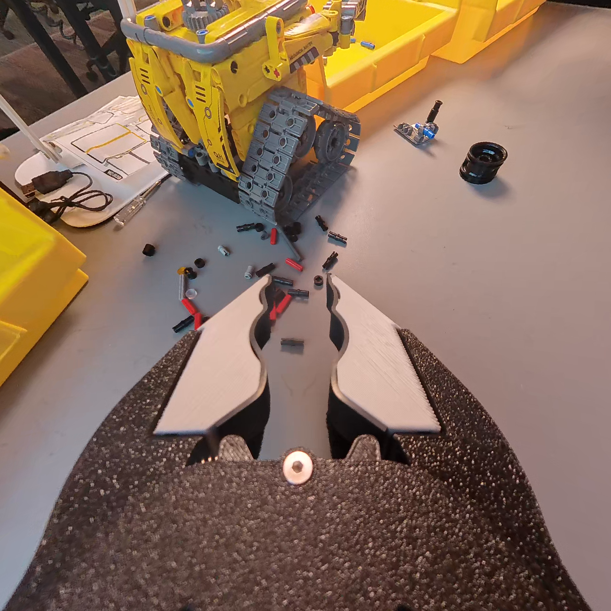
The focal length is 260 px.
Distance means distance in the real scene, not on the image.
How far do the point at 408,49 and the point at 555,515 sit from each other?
0.393 meters

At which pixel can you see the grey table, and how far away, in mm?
(463, 297), 186 mm

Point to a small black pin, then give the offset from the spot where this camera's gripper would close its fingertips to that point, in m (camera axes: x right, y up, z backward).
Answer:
(292, 342), offset (-0.009, -0.040, -0.023)

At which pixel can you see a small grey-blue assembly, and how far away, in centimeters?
(418, 127), 25.7 centimeters

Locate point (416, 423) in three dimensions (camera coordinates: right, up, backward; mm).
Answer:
(28, -30, -64)

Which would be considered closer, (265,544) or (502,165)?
(265,544)

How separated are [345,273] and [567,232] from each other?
0.591ft

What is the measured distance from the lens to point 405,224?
0.220 meters

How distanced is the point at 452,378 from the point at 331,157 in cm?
23.7

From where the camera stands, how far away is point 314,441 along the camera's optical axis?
15.2 cm

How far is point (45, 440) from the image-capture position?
0.535ft

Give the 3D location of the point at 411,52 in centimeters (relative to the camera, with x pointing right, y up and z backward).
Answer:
(11.2, 26.5, -26.9)

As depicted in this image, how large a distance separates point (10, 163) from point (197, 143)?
10.93 inches

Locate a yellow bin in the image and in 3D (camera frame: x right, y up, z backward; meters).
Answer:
(30, 281), at (-0.177, 0.016, -0.165)

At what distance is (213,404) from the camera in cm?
6.8

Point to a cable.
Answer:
(52, 182)

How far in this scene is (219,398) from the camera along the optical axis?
70 millimetres

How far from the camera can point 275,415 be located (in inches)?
6.31

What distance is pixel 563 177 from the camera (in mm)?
230

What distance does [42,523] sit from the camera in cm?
14.3

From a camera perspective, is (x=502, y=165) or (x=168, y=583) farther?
(x=502, y=165)

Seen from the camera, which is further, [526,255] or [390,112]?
[390,112]

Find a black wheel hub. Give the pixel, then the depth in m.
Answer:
(482, 162), 0.219 m
